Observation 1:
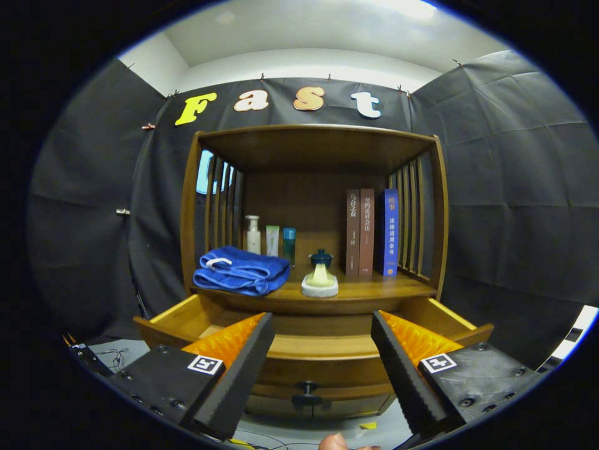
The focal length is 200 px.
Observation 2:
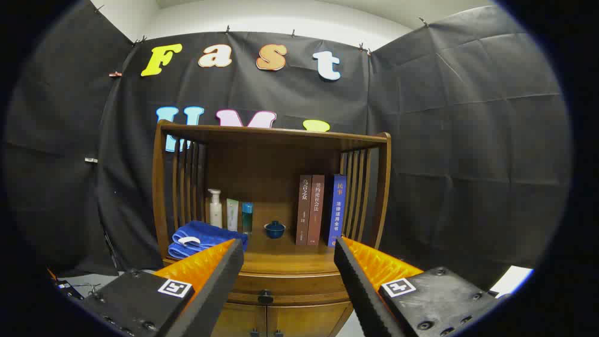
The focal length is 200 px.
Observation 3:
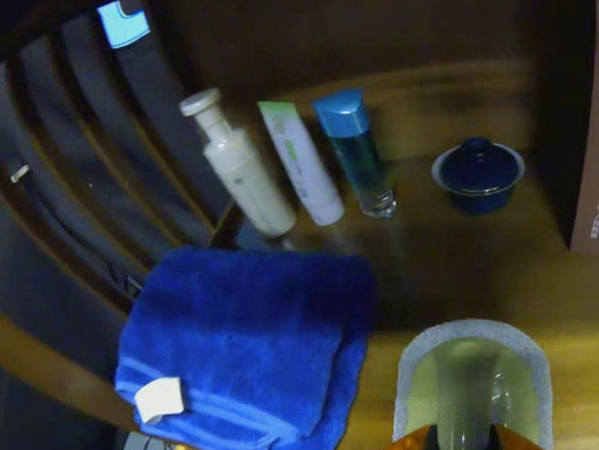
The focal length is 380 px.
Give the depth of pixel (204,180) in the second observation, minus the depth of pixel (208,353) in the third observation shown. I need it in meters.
0.456 metres

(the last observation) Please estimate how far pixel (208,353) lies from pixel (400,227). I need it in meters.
0.202 metres

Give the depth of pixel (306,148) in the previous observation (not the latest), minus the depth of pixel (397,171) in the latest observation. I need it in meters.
0.358 metres

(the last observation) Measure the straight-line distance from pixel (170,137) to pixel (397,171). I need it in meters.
0.248 metres

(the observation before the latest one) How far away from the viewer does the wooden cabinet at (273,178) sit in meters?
0.740 metres

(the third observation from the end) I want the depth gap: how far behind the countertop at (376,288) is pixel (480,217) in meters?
0.225 metres

